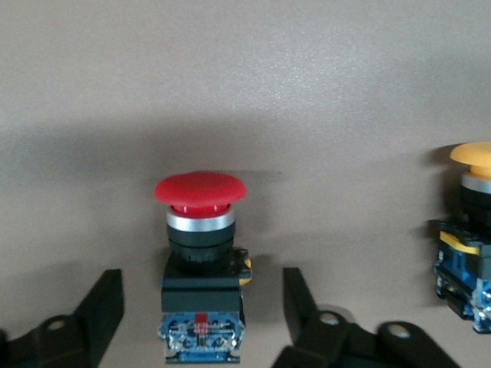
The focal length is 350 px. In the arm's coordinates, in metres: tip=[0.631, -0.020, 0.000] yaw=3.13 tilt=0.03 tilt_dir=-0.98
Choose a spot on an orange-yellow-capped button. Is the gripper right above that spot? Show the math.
Orange-yellow-capped button: at (486, 158)
Where the gripper would land: (202, 280)
Offset right in the image: about 0.119 m
Offset up in the image: about 0.059 m
Image right, in the arm's axes = (cos(yaw), sin(yaw)) = (cos(3.13), sin(3.13)) = (-1.000, 0.012)
Image up, in the arm's axes = (-sin(yaw), cos(yaw)) = (-0.012, -1.000)
Move = offset right * image right + offset up * image up = 0.119 * (-1.000, 0.012) + 0.059 * (-0.012, -1.000) = (-0.120, -0.058) m
Target = tip + move = (0.631, -0.020) + (-0.120, -0.058) = (0.511, -0.078) m
Length of the move = sqrt((-0.120)^2 + (-0.058)^2) = 0.133 m
Lined up (within 0.02 m)? 0.133 >= 0.02, so no
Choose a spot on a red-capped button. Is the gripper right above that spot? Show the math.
Red-capped button: at (200, 193)
Where the gripper would land: (202, 280)
Offset right in the image: about 0.001 m
Offset up in the image: about 0.047 m
Image right, in the arm's axes = (cos(yaw), sin(yaw)) = (cos(3.13), sin(3.13)) = (-1.000, 0.012)
Image up, in the arm's axes = (-sin(yaw), cos(yaw)) = (-0.012, -1.000)
Move = offset right * image right + offset up * image up = 0.001 * (-1.000, 0.012) + 0.047 * (-0.012, -1.000) = (-0.002, -0.047) m
Target = tip + move = (0.631, -0.020) + (-0.002, -0.047) = (0.629, -0.067) m
Length of the move = sqrt((-0.002)^2 + (-0.047)^2) = 0.047 m
Lined up (within 0.02 m)? 0.047 >= 0.02, so no
